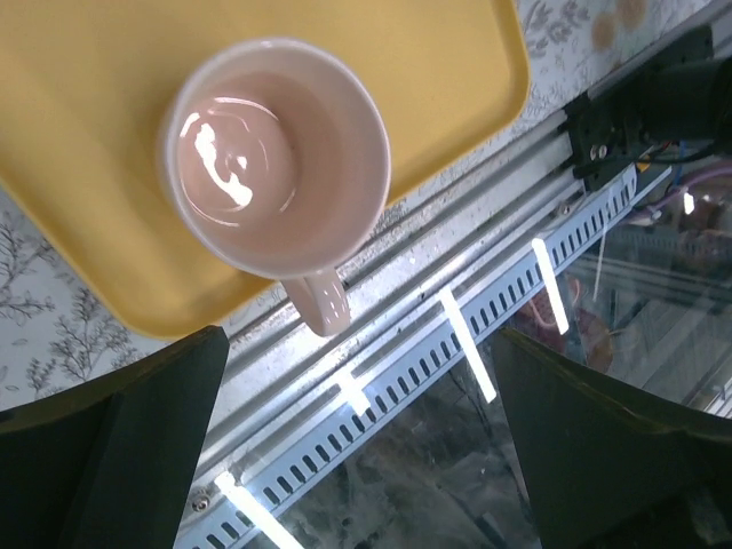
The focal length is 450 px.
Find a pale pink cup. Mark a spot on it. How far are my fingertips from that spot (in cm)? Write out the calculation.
Where the fingertips would meet: at (357, 336), depth: about 14.9 cm
Pale pink cup: at (299, 248), depth: about 20.5 cm
Ahead = object depth - fingertip depth = 20.5 - 14.9 = 5.6 cm
Right of the fingertips: about -2.8 cm
Down from the fingertips: about -3.3 cm
Distance = sqrt(ahead^2 + right^2 + down^2) = sqrt(5.6^2 + (-2.8)^2 + (-3.3)^2) = 7.1 cm
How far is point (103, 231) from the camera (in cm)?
21.7
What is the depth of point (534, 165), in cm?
35.4
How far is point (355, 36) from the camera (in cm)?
25.7
